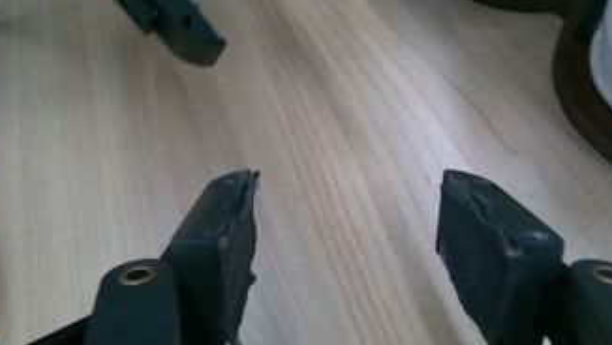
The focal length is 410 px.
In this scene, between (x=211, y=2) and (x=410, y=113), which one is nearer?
(x=410, y=113)

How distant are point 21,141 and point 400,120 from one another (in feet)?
0.764

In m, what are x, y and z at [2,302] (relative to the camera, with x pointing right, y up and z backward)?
(-0.155, -0.067, -0.208)

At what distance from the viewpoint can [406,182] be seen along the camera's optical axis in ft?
0.542

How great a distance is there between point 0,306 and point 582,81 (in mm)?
284

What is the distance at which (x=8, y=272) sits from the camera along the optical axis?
216 mm

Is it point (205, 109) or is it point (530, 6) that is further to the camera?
point (205, 109)

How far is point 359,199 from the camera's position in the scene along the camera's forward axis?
0.169 m

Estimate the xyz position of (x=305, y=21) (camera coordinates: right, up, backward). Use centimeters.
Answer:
(0.0, 8.1, -22.0)

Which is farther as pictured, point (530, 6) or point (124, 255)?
point (124, 255)

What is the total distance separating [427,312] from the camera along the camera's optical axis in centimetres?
14.3

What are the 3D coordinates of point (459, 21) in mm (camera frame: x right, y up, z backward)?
(71, 70, -189)

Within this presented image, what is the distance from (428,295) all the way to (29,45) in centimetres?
31.9

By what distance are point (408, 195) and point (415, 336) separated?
2.09 inches

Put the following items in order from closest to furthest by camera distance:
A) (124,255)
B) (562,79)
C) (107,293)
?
(107,293) < (562,79) < (124,255)

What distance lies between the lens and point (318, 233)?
0.169 metres

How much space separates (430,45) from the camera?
18.8cm

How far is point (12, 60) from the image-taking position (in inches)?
11.73

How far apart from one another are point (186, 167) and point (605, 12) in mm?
183

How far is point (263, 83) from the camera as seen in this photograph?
8.32 inches

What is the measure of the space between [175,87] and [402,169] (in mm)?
138

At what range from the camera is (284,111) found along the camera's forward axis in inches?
7.87

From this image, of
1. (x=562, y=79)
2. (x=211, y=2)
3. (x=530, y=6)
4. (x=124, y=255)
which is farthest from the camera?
(x=211, y=2)
